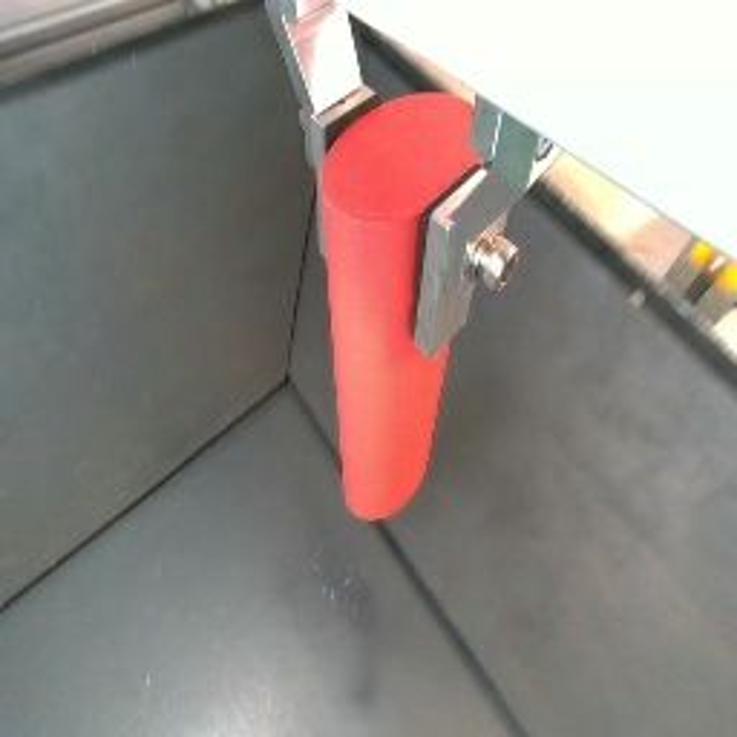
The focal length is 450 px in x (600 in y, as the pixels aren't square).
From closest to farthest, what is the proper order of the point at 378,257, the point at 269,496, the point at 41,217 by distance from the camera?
the point at 378,257, the point at 41,217, the point at 269,496

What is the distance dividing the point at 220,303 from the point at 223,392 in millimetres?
53

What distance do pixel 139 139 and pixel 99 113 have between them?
2.5 centimetres

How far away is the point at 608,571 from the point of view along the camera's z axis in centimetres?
26.9

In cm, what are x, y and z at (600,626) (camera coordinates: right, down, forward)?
(14.5, 11.5, 27.0)

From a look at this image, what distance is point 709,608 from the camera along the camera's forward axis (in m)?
0.25

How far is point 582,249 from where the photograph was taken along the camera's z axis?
0.28 m

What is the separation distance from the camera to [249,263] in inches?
14.14

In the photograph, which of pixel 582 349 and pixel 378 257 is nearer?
pixel 378 257

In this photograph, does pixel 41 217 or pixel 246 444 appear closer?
pixel 41 217

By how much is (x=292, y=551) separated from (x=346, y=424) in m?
0.17

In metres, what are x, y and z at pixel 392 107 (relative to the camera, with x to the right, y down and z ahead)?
(0.011, -0.064, 0.145)

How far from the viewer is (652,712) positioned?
257 mm

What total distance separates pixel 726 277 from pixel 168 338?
37.5 centimetres

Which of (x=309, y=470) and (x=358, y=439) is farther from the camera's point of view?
(x=309, y=470)

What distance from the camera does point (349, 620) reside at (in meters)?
0.32

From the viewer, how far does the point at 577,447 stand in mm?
279

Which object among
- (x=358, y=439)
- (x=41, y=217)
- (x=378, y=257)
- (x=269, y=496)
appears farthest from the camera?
(x=269, y=496)

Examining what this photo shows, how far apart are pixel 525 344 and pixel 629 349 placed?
0.06m

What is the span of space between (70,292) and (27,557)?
13.7cm

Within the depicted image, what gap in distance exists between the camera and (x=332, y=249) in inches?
5.26

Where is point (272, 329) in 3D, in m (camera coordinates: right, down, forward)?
(-0.073, -0.026, 0.376)

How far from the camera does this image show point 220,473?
35.6 centimetres
